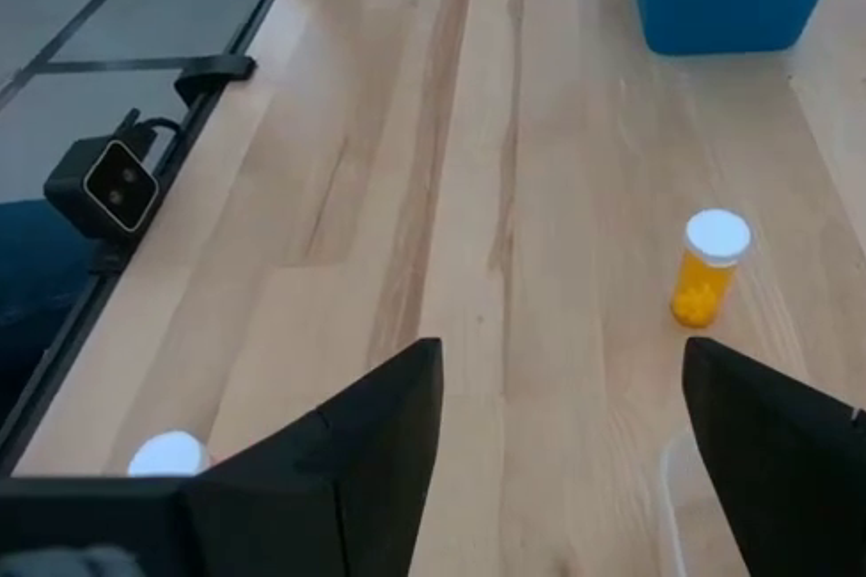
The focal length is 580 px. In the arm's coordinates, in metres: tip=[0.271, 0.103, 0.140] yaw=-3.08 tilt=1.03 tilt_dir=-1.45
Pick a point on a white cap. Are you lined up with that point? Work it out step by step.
White cap: pixel (719, 237)
Going straight down, the gripper lands at: (574, 542)
Error right in the picture ≈ 0.068 m
Error up in the picture ≈ 0.103 m
Picture right, in the arm's axes = (cos(yaw), sin(yaw)) = (cos(-3.08), sin(-3.08)) = (-0.998, -0.062)
Picture up, in the arm's axes = (-sin(yaw), cos(yaw)) = (0.062, -0.998)
Move = error right × picture right + error up × picture up = 0.068 × (-0.998, -0.062) + 0.103 × (0.062, -0.998) = (-0.061, -0.107) m
Goal = tip + move = (0.271, 0.103) + (-0.061, -0.107) = (0.210, -0.004) m
Distance to move = √((-0.061)² + (-0.107)²) = 0.123 m
Lined up (within 0.02 m)? 0.123 ≥ 0.02, so no
